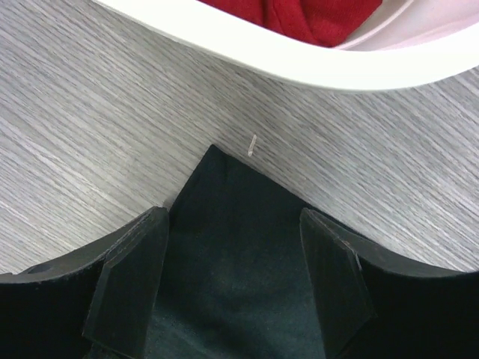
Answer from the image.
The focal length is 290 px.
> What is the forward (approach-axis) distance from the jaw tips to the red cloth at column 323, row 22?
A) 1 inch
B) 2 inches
B)
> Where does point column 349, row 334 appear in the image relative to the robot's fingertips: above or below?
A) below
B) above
A)
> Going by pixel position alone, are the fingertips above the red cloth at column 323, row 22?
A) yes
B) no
B)
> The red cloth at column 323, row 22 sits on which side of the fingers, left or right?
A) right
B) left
A)
